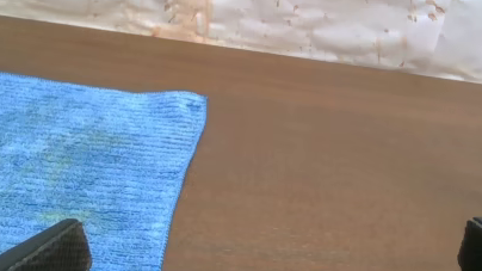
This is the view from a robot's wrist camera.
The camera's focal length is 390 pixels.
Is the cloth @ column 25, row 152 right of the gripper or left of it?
Left
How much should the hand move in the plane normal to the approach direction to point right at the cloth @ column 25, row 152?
22.7 cm left / 12.0 cm down
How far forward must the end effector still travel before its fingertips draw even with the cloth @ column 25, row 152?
20.1 cm
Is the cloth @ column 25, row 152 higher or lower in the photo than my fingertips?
Higher
